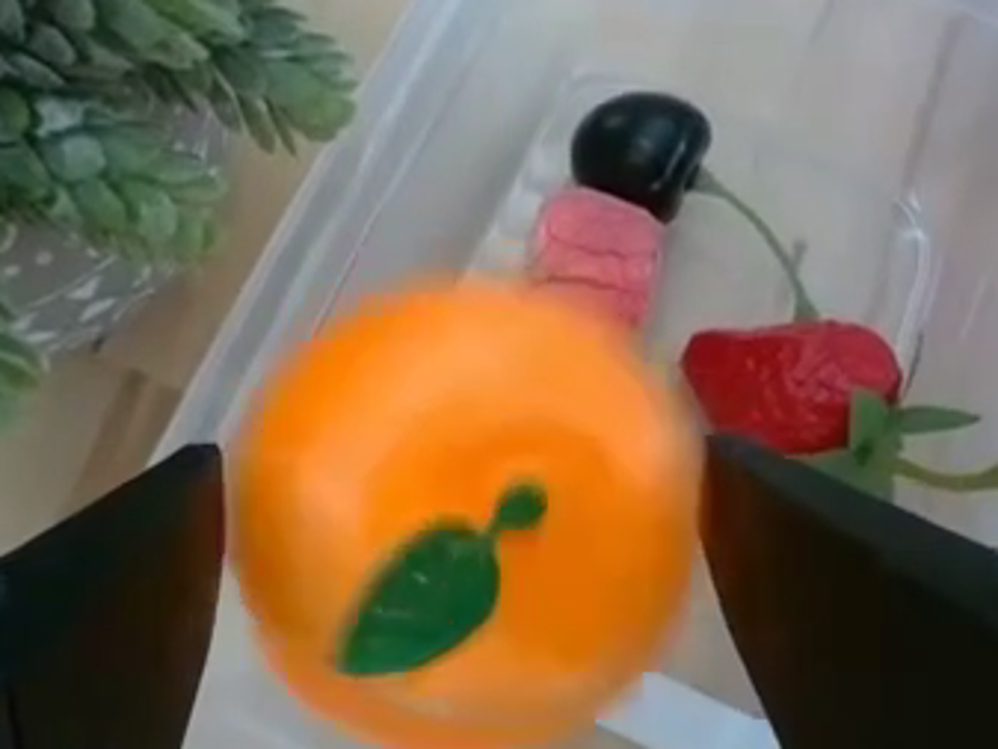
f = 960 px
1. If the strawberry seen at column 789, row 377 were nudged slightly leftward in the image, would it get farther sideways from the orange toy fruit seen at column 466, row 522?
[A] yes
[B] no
[B] no
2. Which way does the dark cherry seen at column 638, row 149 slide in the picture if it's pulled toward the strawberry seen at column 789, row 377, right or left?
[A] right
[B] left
[A] right
